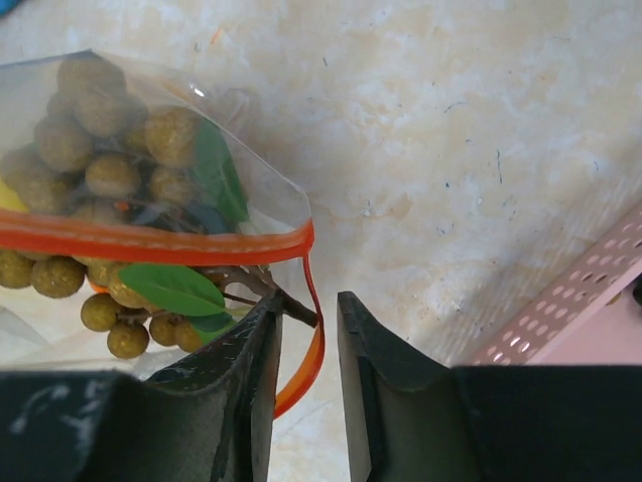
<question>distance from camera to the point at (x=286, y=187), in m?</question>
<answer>0.306m</answer>
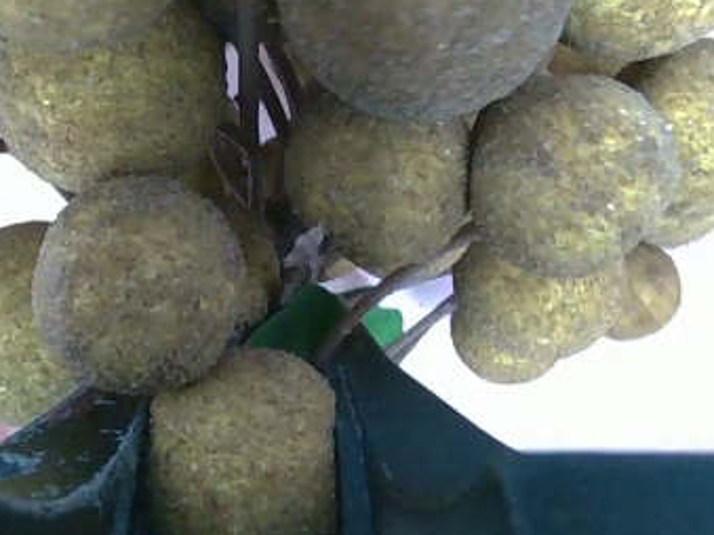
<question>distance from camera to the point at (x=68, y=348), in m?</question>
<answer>0.083m</answer>
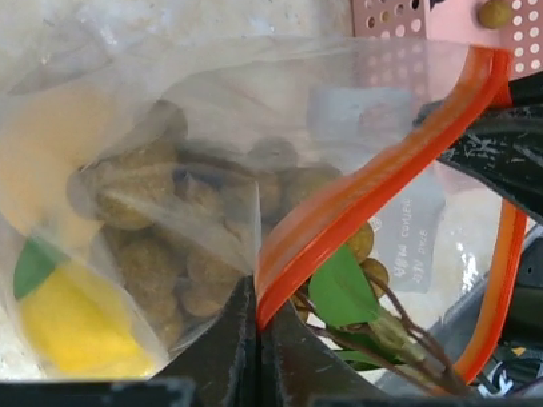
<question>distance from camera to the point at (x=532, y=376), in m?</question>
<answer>0.561m</answer>
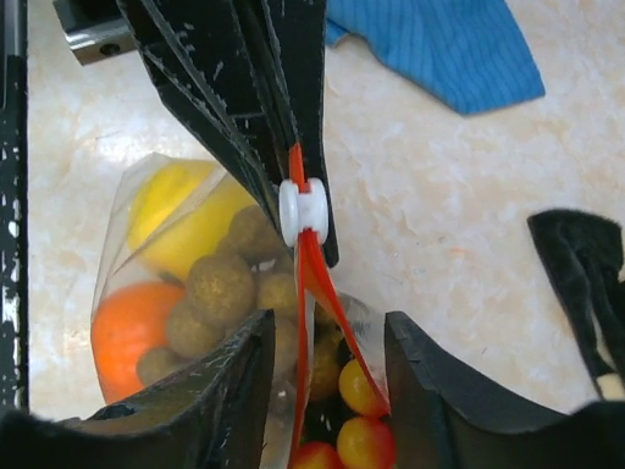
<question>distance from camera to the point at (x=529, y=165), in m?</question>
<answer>0.468m</answer>
